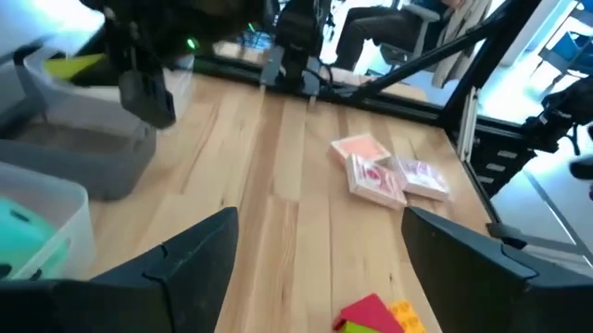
[request] lateral offset of the teal dotted die located at [28, 231] from the gripper fingers? Use millimetres. No need to be exact.
[reply] left: 223 millimetres
[request] As viewed from the wrist camera, by how much is the teal dotted die located at [28, 231] above or below the gripper's line? Use millimetres. No need to be exact.
[reply] down: 70 millimetres
[request] How much reach is still needed along the approach axis to get level with the teal dotted die located at [28, 231]? Use millimetres. No need to be exact.
[reply] about 105 millimetres
